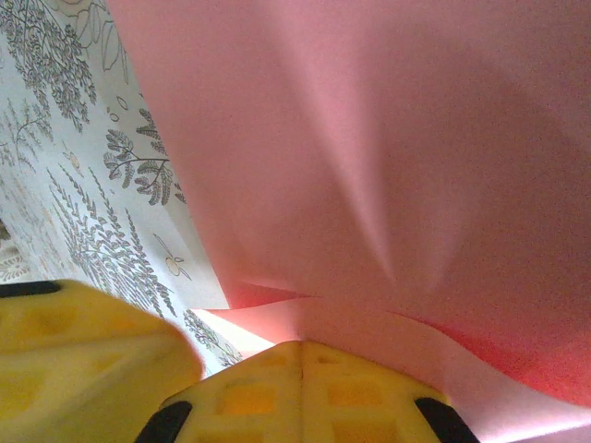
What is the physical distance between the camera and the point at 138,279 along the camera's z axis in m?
0.169

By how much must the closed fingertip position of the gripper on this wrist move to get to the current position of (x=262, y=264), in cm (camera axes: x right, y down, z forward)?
(-1.0, -2.5, -0.5)

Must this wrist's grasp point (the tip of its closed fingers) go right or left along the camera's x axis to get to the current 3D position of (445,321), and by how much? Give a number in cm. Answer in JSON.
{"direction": "right", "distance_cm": 2.3}

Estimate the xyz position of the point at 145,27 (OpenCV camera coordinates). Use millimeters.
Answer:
(-35, -44, 81)

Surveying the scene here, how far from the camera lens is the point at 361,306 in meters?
0.071

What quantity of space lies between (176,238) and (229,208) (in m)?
0.039

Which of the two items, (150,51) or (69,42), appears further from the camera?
(69,42)

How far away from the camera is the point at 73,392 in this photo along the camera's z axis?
0.058 metres

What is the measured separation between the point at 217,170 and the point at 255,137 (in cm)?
1.8

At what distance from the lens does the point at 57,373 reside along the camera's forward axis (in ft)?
0.205

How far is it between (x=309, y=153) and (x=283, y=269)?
1.22 inches

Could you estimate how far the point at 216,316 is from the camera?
0.123 meters

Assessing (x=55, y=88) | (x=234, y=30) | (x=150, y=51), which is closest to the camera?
(x=234, y=30)

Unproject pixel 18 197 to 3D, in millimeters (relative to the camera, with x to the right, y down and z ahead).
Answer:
(-246, -21, 312)

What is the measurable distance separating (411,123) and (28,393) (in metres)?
0.074

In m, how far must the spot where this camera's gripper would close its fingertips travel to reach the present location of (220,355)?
0.056

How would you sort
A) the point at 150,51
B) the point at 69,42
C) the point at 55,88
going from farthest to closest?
the point at 55,88 → the point at 69,42 → the point at 150,51

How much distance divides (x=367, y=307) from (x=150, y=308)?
13.9 centimetres

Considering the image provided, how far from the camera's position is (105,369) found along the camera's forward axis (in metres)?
0.063

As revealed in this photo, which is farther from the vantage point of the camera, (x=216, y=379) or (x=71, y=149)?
(x=71, y=149)

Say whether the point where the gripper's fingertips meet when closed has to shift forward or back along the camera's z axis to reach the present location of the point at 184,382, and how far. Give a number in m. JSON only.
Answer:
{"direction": "back", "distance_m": 0.019}

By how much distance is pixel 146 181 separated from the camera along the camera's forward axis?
0.381 feet

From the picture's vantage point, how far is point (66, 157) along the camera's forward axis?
0.164 metres

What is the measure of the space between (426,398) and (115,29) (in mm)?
109

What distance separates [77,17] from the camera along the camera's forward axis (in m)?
0.102

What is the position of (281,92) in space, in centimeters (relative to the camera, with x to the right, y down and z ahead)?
(-0.3, -2.2, 6.2)
